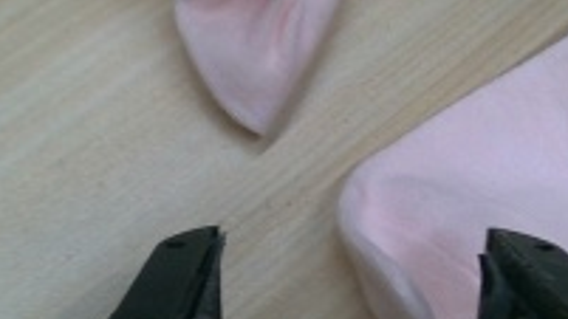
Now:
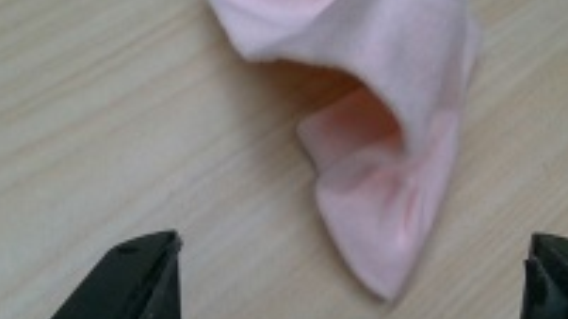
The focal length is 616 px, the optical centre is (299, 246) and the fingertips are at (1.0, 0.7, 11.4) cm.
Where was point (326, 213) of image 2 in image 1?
[185, 32]
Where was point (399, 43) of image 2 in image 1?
out of view
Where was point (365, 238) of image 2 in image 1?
[228, 58]
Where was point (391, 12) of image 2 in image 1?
out of view
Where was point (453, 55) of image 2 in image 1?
out of view
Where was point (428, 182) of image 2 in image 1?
out of view
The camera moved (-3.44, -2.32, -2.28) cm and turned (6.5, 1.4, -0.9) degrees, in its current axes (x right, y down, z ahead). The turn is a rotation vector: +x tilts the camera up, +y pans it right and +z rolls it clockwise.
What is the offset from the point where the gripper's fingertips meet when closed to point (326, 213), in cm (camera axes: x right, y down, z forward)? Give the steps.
In image 1: (185, 32)
Lens distortion: small
Corrected for the turn = (185, 32) rotated by (-6.5, -1.4, 0.9) degrees = (176, 105)
Disparity in x = 176 - 326 = -150 px
Pixels from centre = 176 - 299 = -123 px
Depth = (focal length × move right - pixels from centre × move ahead) / disparity = (616 × (-3.44) - (-123) × (-2.28)) / (-150) = (-2119.04 - 280.44) / (-150) = -2399.48 / (-150) = 16.0 cm
Right of the camera = (x - centre x) × depth / focal length = (326 - 299) × 16.0 / 616 = 0.7 cm
Down from the camera = (y - centre y) × depth / focal length = (213 - 246) × 16.0 / 616 = -0.9 cm
From the fingertips = (right, down, depth) - fingertips = (0.7, -0.9, 16.0) - (1.0, 0.7, 11.4) = (-0.3, -1.6, 4.6) cm
Would closing now pinch that exact spot? no
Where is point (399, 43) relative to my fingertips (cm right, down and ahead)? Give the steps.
In image 1: out of view, so can't triangulate
Depth ≈ 13.7 cm
Right of the camera = (x - centre x) × depth / focal length = (399 - 299) × 13.7 / 616 = 2.2 cm
Down from the camera = (y - centre y) × depth / focal length = (43 - 246) × 13.7 / 616 = -4.5 cm
From the fingertips = (right, down, depth) - fingertips = (2.2, -4.5, 13.7) - (1.0, 0.7, 11.4) = (1.2, -5.2, 2.3) cm
Would closing now pinch that exact spot? no
